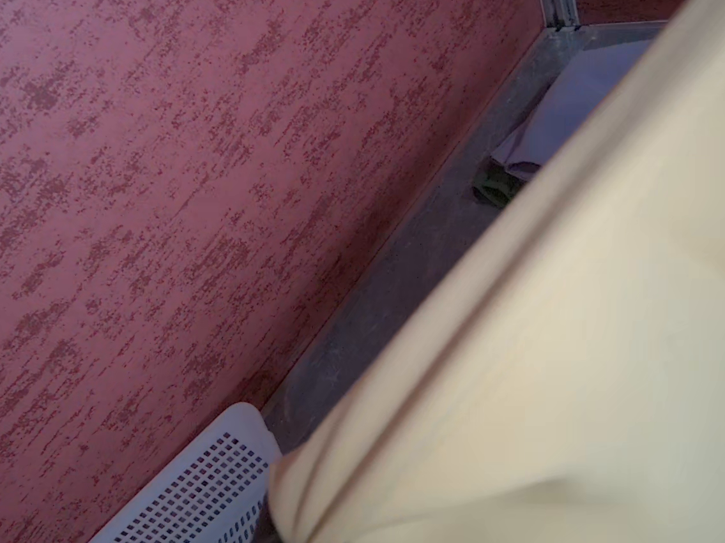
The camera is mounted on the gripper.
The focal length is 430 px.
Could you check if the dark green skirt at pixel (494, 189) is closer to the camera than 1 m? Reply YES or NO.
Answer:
YES
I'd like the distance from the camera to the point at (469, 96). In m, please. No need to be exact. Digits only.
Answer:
0.70
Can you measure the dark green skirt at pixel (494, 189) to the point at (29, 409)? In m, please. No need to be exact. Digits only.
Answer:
0.59
